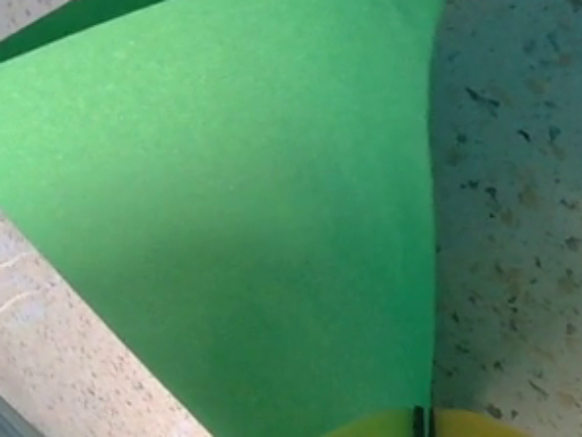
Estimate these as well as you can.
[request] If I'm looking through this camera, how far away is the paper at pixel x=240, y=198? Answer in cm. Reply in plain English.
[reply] Maybe 12.6 centimetres.
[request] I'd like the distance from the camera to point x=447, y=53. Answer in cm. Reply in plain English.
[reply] That's 12.3 centimetres.
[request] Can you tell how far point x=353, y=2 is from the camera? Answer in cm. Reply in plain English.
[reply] Somewhere near 10.4 centimetres.
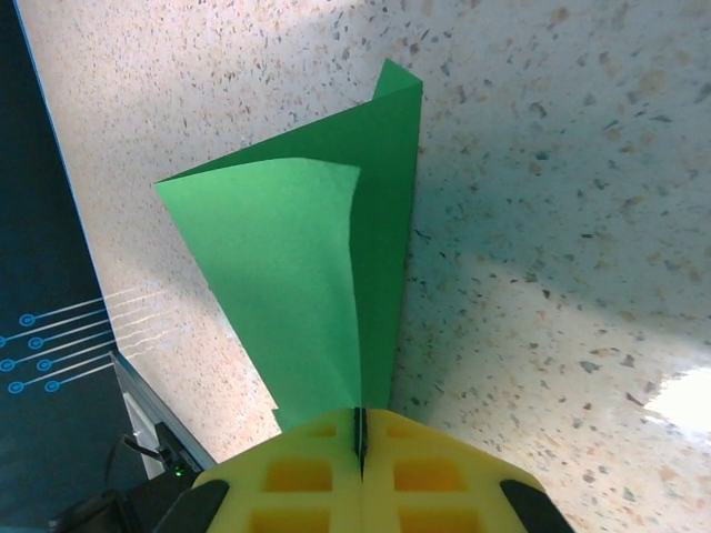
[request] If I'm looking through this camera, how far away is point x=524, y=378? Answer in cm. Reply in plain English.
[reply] Maybe 12.7 centimetres.
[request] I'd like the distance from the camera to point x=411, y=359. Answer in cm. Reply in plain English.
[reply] That's 16.1 centimetres.
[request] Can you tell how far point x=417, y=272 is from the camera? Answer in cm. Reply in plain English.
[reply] Somewhere near 14.6 centimetres.
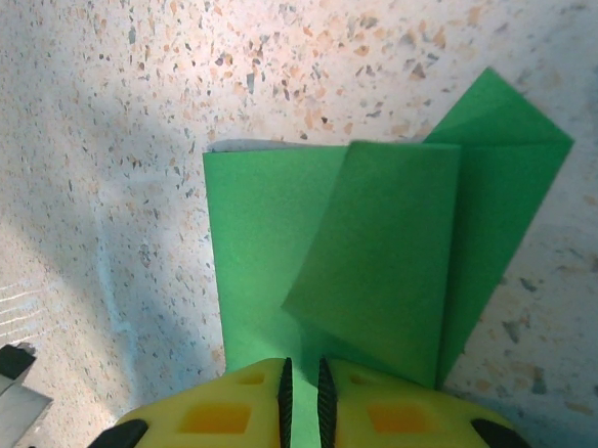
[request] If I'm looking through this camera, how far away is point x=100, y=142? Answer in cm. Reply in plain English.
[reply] Maybe 14.9 centimetres.
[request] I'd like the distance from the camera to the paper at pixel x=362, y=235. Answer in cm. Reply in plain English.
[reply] That's 7.7 centimetres.
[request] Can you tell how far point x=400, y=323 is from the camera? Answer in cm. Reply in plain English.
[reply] Somewhere near 7.6 centimetres.
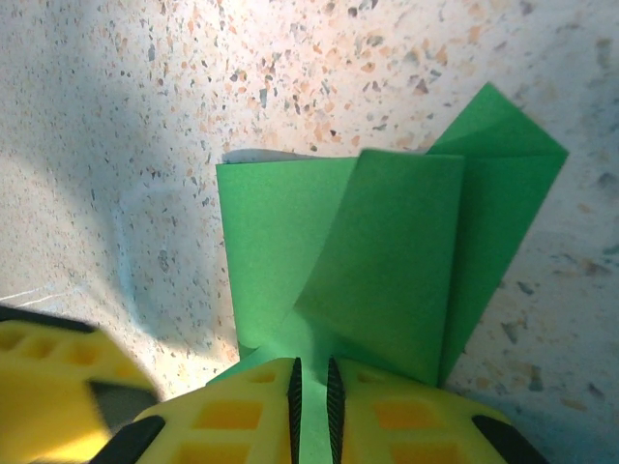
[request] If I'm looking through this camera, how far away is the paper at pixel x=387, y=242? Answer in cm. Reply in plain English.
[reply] Maybe 7.4 centimetres.
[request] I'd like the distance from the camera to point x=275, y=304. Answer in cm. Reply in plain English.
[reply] That's 10.2 centimetres.
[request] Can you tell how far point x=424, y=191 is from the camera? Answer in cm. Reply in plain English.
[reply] Somewhere near 6.7 centimetres.
